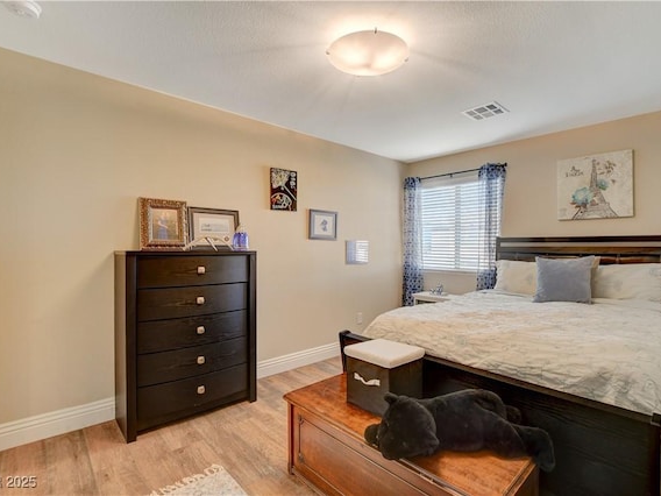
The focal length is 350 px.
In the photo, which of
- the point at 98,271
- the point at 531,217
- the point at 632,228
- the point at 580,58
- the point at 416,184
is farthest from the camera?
the point at 416,184

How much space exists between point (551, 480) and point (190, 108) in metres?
3.36

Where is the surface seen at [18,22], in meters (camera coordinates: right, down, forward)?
(-1.68, -1.22, 1.94)

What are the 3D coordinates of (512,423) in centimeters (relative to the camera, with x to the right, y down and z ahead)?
(82, 79, 153)

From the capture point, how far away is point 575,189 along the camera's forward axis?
336 cm

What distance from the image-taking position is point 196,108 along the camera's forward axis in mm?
2954

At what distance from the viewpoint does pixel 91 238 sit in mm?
2494

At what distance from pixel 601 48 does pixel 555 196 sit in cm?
181

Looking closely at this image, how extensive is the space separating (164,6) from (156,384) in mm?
2238

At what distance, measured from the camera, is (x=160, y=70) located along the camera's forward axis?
2.40 metres

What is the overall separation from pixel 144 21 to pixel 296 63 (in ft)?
2.80

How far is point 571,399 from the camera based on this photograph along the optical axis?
1414mm

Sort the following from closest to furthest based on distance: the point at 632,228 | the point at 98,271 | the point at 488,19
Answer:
the point at 488,19, the point at 98,271, the point at 632,228

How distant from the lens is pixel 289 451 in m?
1.92

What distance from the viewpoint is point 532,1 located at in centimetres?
164

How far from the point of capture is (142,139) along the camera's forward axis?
106 inches

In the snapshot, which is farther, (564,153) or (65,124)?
(564,153)

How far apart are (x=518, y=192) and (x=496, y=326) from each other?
2361 mm

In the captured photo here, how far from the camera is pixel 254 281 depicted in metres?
2.85

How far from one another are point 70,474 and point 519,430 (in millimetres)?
2310

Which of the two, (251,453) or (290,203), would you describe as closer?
(251,453)

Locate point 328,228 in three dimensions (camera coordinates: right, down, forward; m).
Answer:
(-0.01, -0.22, 3.92)

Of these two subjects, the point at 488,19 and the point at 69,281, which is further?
the point at 69,281
